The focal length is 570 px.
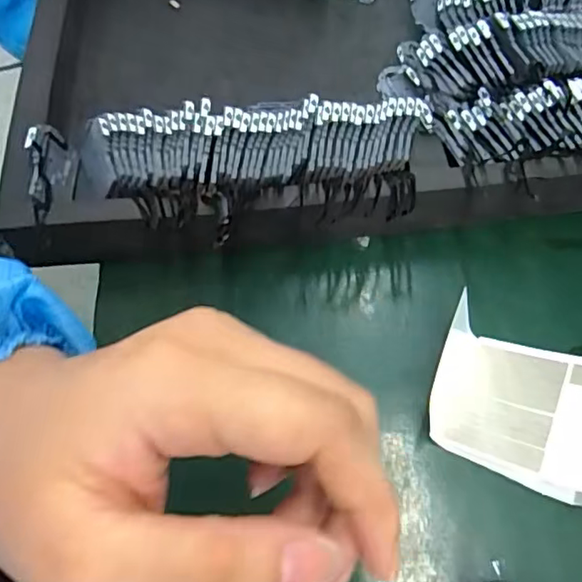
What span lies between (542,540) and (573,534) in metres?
0.014

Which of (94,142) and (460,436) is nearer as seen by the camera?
(460,436)

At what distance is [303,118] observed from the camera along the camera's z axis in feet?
0.978

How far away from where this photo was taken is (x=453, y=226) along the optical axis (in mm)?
311

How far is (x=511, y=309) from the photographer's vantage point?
0.294m

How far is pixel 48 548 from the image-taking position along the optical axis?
14.5 cm

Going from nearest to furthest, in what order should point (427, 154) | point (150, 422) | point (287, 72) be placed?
point (150, 422) → point (427, 154) → point (287, 72)

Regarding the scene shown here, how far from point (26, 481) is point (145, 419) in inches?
1.36

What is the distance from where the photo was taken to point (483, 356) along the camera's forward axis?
0.906ft

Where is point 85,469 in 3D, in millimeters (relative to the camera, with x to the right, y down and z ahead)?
(-48, 42, 149)

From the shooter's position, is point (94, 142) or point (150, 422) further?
point (94, 142)

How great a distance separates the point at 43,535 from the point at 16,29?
0.696 meters

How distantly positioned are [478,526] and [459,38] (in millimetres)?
260

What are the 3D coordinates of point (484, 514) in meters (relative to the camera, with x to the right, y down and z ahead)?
(0.086, 0.097, 0.251)

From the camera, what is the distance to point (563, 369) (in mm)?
253

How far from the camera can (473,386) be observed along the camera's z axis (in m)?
0.270

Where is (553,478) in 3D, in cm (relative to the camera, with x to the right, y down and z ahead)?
(11.0, 7.7, 23.3)

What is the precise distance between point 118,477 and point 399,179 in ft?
0.621

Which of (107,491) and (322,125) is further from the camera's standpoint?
(322,125)

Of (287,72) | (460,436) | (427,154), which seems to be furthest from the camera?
(287,72)

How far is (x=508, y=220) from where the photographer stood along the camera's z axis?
1.015 feet

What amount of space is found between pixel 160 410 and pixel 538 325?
215mm

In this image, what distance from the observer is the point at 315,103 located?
0.980 ft
